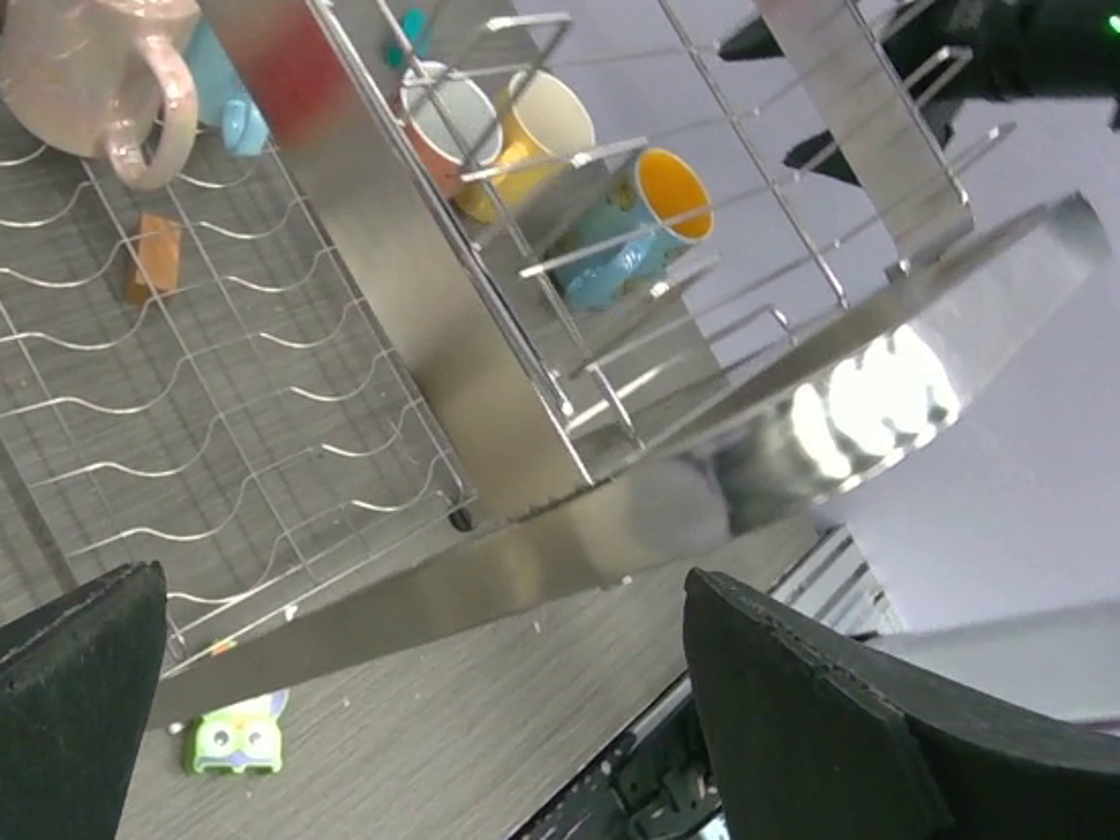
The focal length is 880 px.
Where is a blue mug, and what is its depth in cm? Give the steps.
Location: (655, 192)
Edge pixels: (562, 290), (696, 175)
Apparent span = √((696 - 562)² + (290 - 175)²) = 177 px
Physical span ≈ 14.0 cm
Distance from the camera = focal length · physical span / apparent span = 880 · 14.0 / 177 = 69.6 cm
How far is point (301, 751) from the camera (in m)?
0.501
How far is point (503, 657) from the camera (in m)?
0.598
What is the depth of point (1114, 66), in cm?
39.7
